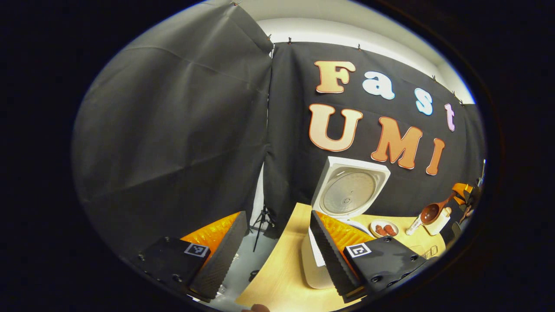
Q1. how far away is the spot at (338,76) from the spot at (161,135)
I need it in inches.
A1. 39.5 inches

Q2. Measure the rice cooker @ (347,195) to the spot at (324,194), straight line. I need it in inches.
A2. 3.3 inches

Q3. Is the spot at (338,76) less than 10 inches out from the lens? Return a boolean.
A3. false

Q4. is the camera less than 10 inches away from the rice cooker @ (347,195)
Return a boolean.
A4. false

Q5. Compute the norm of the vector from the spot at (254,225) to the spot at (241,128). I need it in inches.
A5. 46.1 inches

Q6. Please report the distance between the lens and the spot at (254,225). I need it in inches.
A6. 51.0 inches

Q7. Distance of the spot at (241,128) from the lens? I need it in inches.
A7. 26.8 inches

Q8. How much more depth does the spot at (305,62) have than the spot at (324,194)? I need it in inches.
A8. 14.8 inches

